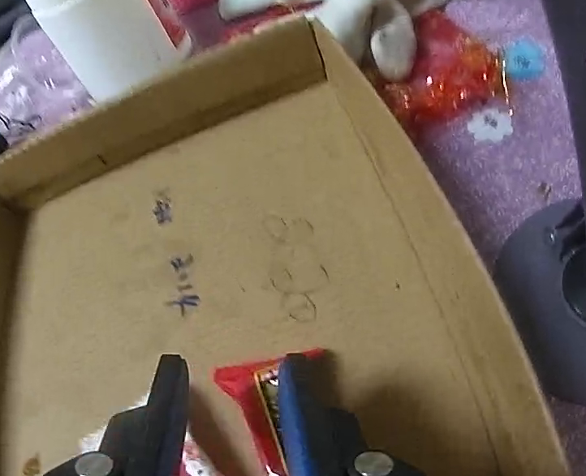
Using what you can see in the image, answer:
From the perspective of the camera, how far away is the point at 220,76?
0.769 ft

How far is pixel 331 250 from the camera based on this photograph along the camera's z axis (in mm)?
189

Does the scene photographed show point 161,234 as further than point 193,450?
Yes

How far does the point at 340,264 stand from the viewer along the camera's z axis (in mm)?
185

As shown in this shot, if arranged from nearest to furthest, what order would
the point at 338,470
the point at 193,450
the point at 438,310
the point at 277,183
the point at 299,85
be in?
the point at 338,470 → the point at 193,450 → the point at 438,310 → the point at 277,183 → the point at 299,85

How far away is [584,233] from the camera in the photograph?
15.9cm

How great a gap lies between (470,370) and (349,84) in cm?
12.7

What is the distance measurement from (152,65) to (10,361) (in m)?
0.209

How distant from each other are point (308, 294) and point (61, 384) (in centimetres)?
11.2

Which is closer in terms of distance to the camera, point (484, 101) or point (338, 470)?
point (338, 470)

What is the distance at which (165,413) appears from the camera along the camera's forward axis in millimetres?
93

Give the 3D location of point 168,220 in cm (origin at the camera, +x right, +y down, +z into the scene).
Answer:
(-5.7, -0.8, 22.4)

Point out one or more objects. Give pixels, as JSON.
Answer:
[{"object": "red snack packet", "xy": [272, 451]}]

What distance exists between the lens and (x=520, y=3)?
24.2 centimetres

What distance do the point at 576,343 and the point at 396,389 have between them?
2.57 inches

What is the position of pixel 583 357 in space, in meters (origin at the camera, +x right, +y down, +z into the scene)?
(0.099, 0.039, 0.144)

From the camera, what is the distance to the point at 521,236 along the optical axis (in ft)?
0.577

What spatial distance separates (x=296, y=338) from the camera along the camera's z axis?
17.2cm
